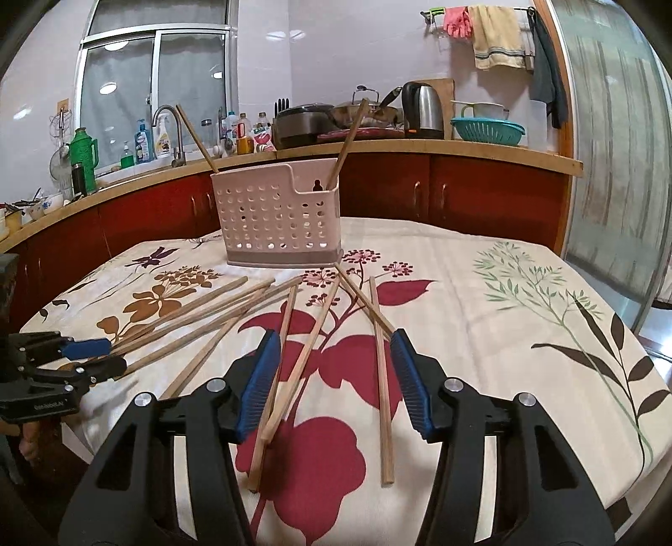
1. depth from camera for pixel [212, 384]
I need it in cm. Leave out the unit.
7.3
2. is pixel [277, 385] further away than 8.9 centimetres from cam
yes
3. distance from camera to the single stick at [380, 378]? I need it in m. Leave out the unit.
0.178
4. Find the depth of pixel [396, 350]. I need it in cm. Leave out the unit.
10.7
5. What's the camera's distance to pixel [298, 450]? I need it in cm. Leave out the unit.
13.1
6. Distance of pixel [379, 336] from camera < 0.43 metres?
yes
